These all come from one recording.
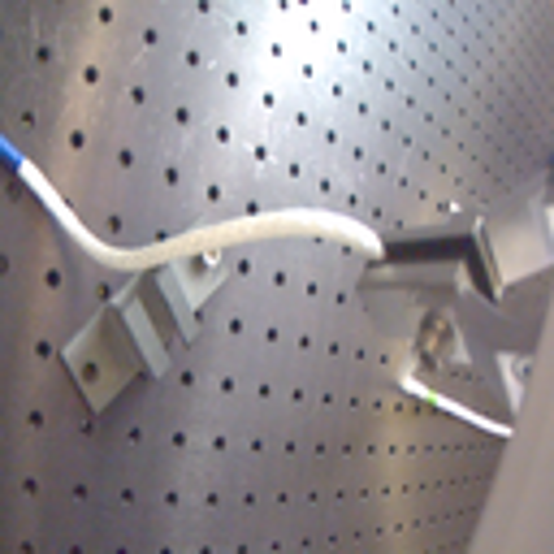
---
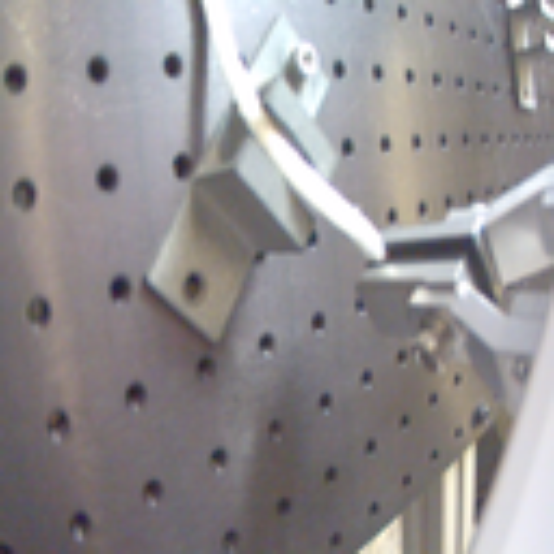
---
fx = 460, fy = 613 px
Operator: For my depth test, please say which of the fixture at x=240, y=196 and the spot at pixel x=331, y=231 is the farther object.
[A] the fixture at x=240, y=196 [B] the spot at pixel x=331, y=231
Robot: [B]
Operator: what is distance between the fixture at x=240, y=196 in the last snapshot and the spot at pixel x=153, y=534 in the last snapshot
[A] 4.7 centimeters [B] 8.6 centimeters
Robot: [B]
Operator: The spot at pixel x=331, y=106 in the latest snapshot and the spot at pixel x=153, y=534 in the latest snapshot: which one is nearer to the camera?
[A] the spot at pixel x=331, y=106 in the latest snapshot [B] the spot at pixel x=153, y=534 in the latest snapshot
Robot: [B]
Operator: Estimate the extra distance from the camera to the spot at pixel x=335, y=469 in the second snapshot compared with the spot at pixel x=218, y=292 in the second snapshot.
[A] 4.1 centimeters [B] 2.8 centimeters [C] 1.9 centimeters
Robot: [A]
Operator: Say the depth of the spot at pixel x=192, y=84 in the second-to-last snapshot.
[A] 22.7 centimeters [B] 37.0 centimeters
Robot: [A]
